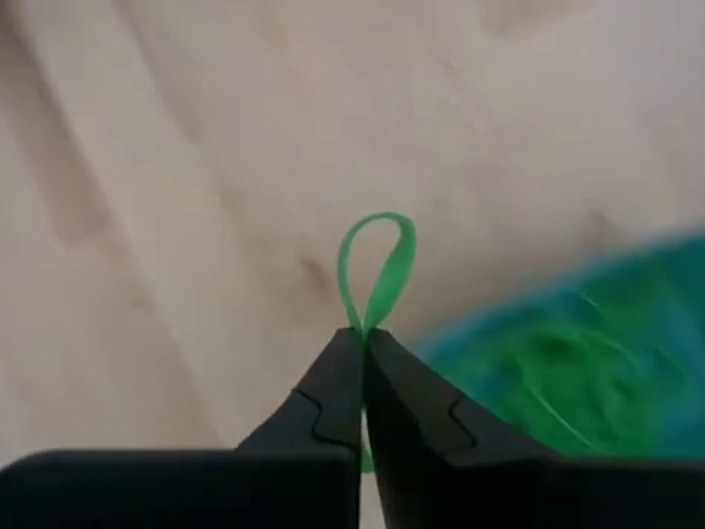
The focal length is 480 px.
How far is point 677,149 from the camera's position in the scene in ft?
0.728

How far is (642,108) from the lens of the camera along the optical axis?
0.722 feet

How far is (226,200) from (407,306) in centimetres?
9.4

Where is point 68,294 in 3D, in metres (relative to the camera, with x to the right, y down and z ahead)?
(-0.129, 0.014, 0.209)

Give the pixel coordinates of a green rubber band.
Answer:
(376,275)

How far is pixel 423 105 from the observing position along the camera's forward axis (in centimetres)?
21.5

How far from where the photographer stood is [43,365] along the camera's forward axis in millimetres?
210

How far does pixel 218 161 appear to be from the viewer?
0.690 feet

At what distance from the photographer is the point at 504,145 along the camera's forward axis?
217 mm

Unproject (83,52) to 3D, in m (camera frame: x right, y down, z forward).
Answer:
(-0.120, -0.094, 0.205)

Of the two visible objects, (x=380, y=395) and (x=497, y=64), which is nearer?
(x=380, y=395)

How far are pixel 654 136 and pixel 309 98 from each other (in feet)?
0.505

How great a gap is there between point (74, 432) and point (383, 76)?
0.703ft

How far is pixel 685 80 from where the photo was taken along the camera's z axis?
221mm

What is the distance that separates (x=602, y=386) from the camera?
0.703 feet

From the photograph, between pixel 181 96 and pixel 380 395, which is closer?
pixel 380 395

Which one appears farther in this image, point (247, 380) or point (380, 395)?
point (247, 380)

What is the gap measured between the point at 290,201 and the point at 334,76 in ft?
0.193
